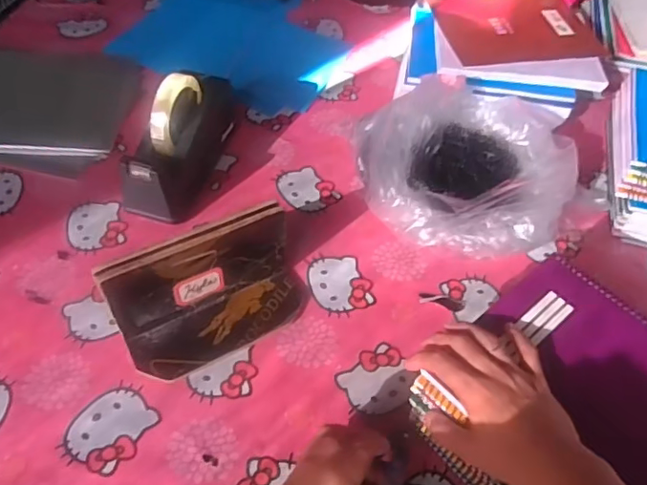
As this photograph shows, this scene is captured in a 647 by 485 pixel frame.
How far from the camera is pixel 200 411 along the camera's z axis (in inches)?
22.25

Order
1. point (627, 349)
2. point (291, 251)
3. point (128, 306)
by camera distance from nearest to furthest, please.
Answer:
1. point (627, 349)
2. point (128, 306)
3. point (291, 251)

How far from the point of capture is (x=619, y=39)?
1.01 metres

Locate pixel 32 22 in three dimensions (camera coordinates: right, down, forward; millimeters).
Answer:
(-520, -393, 987)

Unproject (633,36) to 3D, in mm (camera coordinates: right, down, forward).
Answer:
(561, -373, 1003)

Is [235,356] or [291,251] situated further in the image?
[291,251]

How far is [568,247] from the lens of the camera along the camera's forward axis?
0.72 metres

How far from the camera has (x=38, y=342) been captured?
1.988 feet

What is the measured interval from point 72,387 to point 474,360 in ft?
1.33

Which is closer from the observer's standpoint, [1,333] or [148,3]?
[1,333]

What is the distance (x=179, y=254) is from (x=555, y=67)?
64.9 centimetres

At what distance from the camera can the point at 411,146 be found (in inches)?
29.15

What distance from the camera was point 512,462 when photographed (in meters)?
0.41

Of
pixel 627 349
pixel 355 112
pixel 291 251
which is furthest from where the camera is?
pixel 355 112

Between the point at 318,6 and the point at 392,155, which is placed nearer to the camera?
the point at 392,155

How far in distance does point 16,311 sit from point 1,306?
0.02 m

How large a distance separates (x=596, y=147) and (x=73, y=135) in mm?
823

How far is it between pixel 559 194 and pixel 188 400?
51.4 cm

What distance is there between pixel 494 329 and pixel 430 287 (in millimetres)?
167

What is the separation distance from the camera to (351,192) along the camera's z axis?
2.530 feet

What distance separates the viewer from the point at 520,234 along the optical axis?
2.171 ft

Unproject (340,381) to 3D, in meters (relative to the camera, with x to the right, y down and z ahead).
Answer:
(0.018, 0.149, 0.595)

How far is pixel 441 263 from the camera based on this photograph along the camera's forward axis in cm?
70.1
